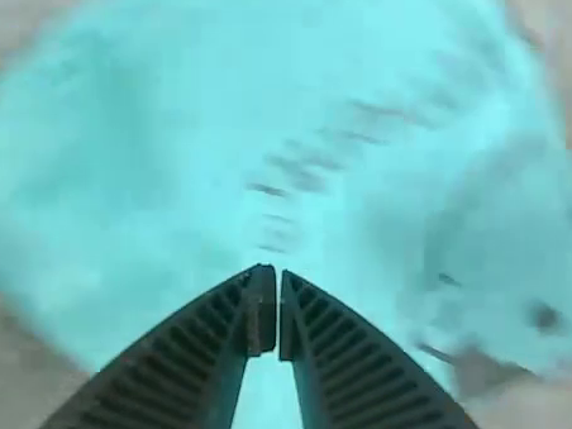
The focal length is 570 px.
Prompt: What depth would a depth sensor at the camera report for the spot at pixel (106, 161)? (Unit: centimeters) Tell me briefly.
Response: It's about 17.6 cm away.

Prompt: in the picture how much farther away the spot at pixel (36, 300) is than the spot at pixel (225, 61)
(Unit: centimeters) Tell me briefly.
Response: 2.9 cm more distance.

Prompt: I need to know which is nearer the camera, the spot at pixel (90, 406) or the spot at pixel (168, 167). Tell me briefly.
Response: Looks like the spot at pixel (90, 406).

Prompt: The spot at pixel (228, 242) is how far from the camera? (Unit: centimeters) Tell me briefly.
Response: Estimated at 18.5 cm.

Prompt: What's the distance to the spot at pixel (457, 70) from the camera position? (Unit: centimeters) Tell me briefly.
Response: Somewhere near 16.4 cm.

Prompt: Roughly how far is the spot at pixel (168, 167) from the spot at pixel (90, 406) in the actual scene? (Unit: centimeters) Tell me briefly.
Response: Estimated: 9.8 cm.

